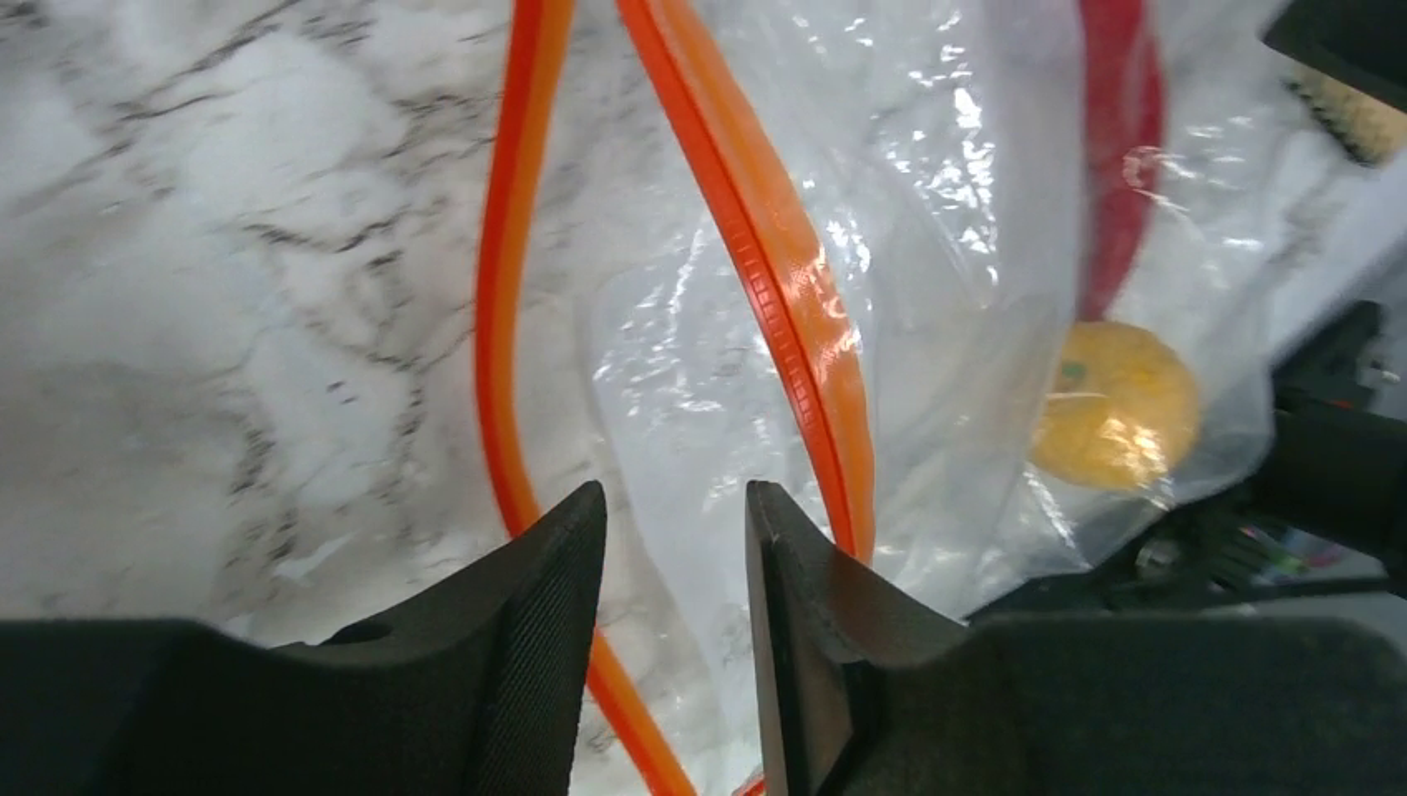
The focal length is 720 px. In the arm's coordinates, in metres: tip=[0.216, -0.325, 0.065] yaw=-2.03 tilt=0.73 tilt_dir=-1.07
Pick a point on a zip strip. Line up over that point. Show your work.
Zip strip: pixel (535, 103)
Spot straight below the gripper: (588, 422)
Gap right in the picture ≈ -0.010 m
Gap up in the picture ≈ 0.080 m
Picture right, in the arm's axes = (cos(yaw), sin(yaw)) = (cos(-2.03), sin(-2.03)) = (-0.443, -0.896)
Picture up, in the arm's axes = (-sin(yaw), cos(yaw)) = (0.896, -0.443)
Move = gap right × picture right + gap up × picture up = -0.010 × (-0.443, -0.896) + 0.080 × (0.896, -0.443) = (0.076, -0.026) m
New position = tip + move = (0.216, -0.325) + (0.076, -0.026) = (0.292, -0.351) m
Length of the move = √(0.076² + (-0.026)²) = 0.080 m
Already lined up (within 0.02 m)? 0.080 ≥ 0.02, so no
